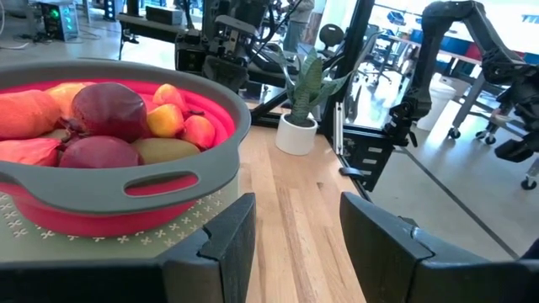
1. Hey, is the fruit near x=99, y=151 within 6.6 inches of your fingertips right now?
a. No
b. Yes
b. Yes
